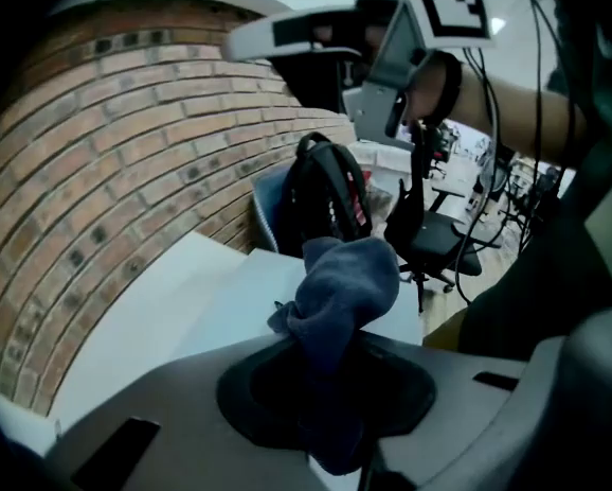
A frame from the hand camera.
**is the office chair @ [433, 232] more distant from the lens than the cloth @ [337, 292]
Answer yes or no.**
Yes.

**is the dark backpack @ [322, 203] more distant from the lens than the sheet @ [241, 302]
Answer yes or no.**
Yes.

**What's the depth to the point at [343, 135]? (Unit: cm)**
114.6 cm.

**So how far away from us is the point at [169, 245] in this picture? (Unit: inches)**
15.0 in.

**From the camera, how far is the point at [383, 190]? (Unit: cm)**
141.4 cm.

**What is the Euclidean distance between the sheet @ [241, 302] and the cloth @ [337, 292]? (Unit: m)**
0.133 m.

